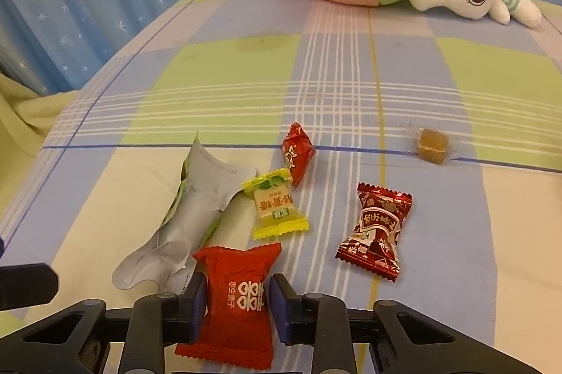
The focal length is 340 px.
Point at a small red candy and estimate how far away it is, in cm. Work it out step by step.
Location: (297, 151)
Edges: (284, 158), (314, 148)
Size in the image = √((314 − 284)² + (158 − 148)²) = 32 px
Real size ≈ 2.0 cm
Depth = focal length × real size ÷ size in the image = 340 × 2.0 ÷ 32 = 21.2 cm
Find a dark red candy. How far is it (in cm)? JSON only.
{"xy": [375, 232], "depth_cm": 16.1}
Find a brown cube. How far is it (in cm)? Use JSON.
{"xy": [432, 147], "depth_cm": 18.9}
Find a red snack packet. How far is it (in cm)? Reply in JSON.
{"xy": [235, 302], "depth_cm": 15.2}
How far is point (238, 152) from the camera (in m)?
0.243
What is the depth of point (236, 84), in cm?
29.7
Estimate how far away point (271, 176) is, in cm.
21.1
